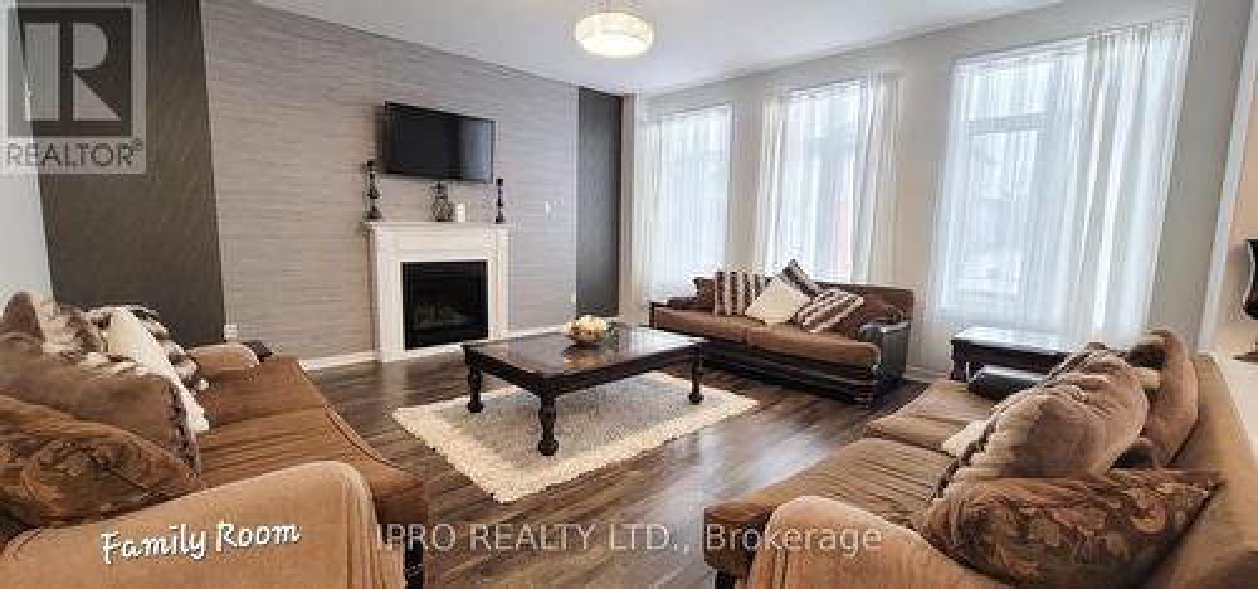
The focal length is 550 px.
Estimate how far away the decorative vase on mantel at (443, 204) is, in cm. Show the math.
Opposite edges: (443, 181), (443, 222)
Physical size ~ 35.8 cm
Apparent size = 222 - 181 = 41 px
Depth = focal length * physical size / apparent size = 550 * 35.8 / 41 = 480.2 cm
